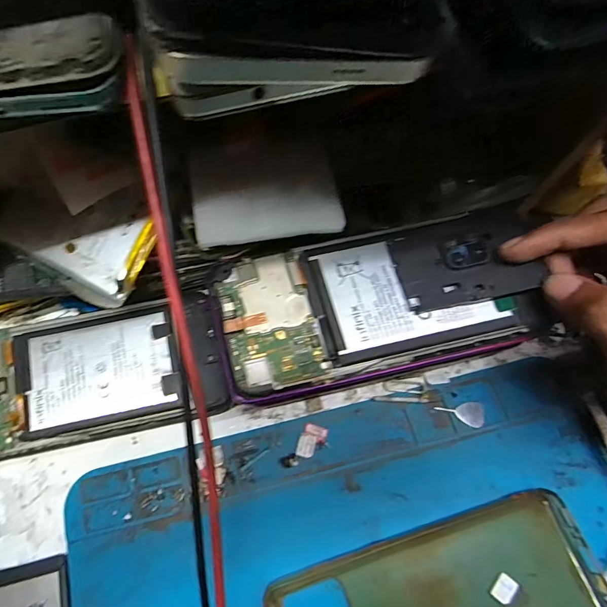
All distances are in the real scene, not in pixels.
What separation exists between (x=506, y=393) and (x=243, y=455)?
157 mm

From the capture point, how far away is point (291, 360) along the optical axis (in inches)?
7.31

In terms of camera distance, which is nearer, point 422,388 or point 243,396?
point 243,396

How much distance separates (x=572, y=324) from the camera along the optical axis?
0.630 feet

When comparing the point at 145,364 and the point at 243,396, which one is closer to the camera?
the point at 243,396

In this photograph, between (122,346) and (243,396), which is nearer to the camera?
(243,396)

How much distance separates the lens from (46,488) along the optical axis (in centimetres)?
19.3

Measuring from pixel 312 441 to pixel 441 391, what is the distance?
8.1 centimetres

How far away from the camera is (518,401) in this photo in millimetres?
242

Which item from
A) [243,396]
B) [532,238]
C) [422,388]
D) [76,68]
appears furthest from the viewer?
[422,388]

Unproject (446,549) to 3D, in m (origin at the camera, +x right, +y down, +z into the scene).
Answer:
(0.073, 0.128, 0.202)

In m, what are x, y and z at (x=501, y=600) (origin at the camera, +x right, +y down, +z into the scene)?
(0.097, 0.148, 0.193)

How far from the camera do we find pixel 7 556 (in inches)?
6.94

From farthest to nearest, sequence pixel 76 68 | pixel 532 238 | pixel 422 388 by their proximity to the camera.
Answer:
pixel 422 388
pixel 532 238
pixel 76 68

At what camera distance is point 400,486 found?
21.3 cm

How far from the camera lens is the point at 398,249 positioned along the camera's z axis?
0.711ft

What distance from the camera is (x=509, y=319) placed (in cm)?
20.5

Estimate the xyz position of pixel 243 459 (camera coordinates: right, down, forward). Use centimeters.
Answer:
(-3.4, 8.7, 20.9)

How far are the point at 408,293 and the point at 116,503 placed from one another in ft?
0.612

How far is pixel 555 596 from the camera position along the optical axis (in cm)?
19.7

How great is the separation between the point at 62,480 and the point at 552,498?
10.27 inches

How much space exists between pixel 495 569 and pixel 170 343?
207 millimetres

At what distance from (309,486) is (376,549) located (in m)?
0.045
